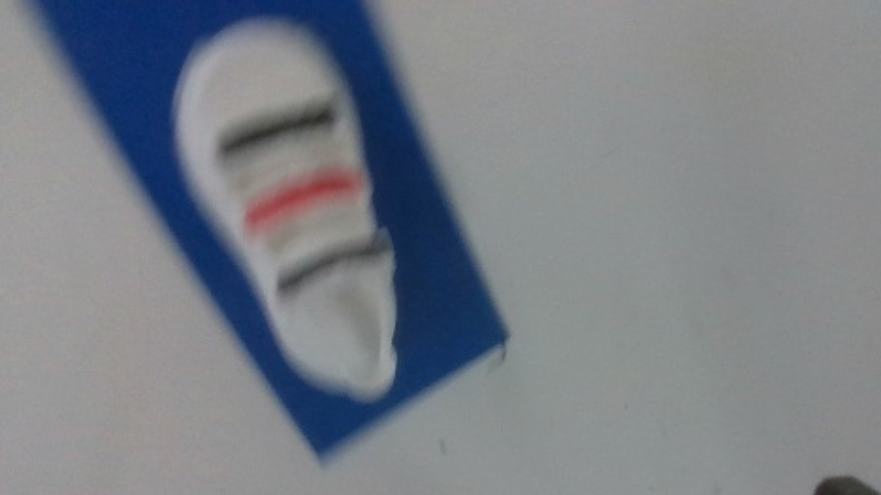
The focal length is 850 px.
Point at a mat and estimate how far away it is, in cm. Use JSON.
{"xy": [424, 264], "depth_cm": 35.8}
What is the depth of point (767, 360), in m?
0.503
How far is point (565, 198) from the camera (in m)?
0.385
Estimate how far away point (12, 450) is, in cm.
30.1
